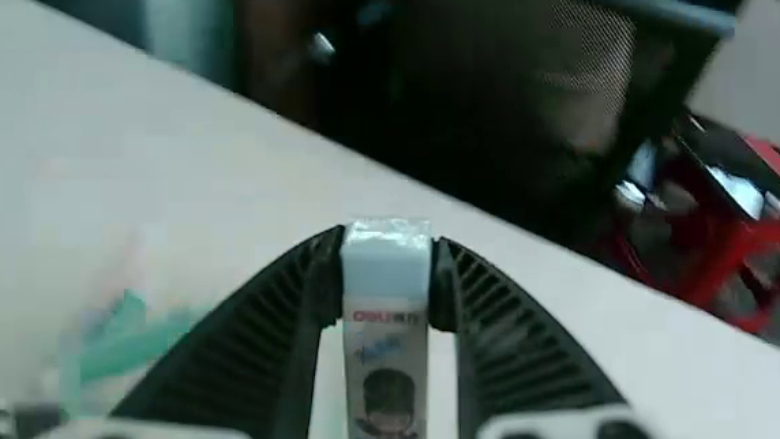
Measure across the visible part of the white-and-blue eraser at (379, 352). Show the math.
True size ≈ 1.9 cm
Endpoints: (344, 352), (427, 352)
Apparent size = 427 − 344 = 83 px
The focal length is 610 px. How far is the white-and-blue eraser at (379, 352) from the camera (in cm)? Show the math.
Depth = focal length × true size ÷ apparent size = 610 × 1.9 ÷ 83 = 14.0 cm
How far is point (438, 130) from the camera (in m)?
0.89
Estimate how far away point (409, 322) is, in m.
0.14
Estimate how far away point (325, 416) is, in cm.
41.7
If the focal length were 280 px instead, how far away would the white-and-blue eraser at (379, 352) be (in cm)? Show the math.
Depth = focal length × true size ÷ apparent size = 280 × 1.9 ÷ 83 = 6.4 cm
